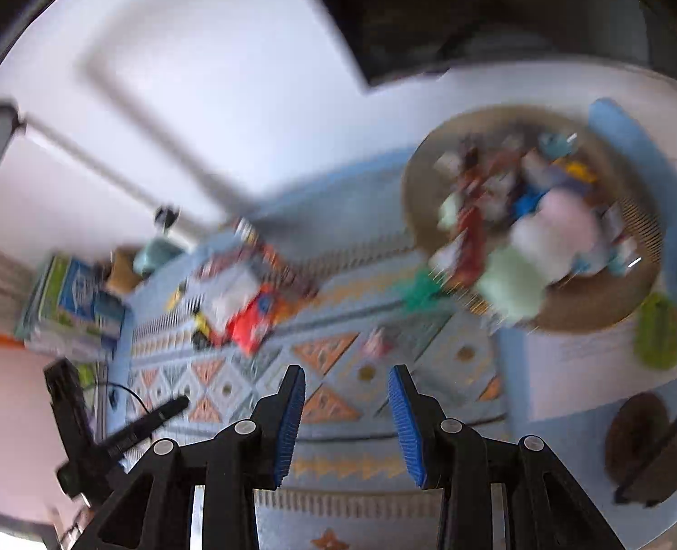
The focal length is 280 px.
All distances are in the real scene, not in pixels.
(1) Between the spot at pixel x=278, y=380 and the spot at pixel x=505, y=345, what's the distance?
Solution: approx 0.248 meters
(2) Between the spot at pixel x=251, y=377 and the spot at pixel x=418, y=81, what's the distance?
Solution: approx 0.436 meters
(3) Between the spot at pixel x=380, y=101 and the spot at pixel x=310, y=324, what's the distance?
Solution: approx 0.302 meters
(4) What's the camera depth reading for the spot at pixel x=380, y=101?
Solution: About 0.320 meters from the camera.
